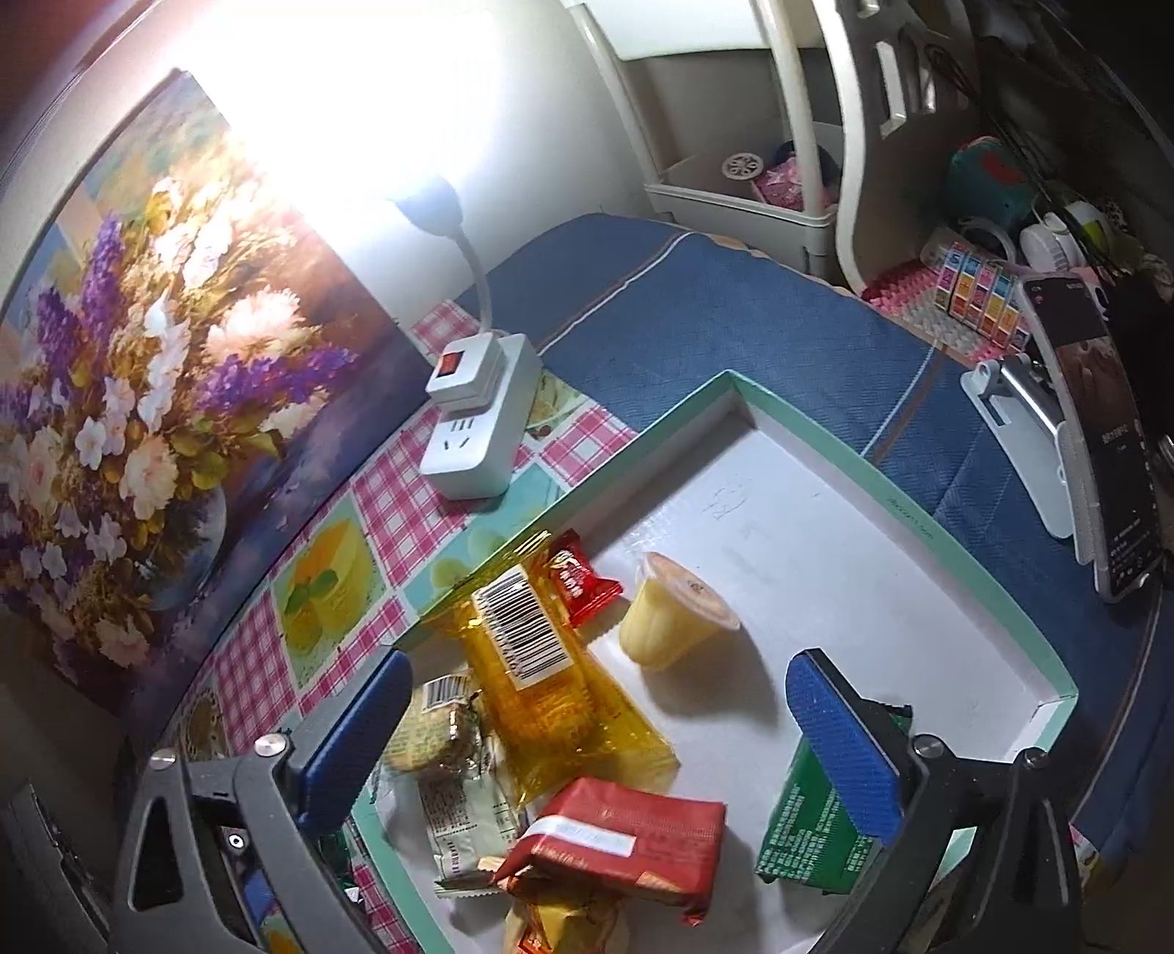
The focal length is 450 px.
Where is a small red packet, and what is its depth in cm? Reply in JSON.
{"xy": [585, 591], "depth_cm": 20.1}
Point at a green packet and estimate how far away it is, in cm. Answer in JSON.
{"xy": [813, 842], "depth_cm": 11.0}
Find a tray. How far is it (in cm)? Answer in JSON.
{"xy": [735, 485], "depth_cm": 21.1}
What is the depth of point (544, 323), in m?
0.331
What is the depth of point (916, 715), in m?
0.136
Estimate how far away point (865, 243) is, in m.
0.224
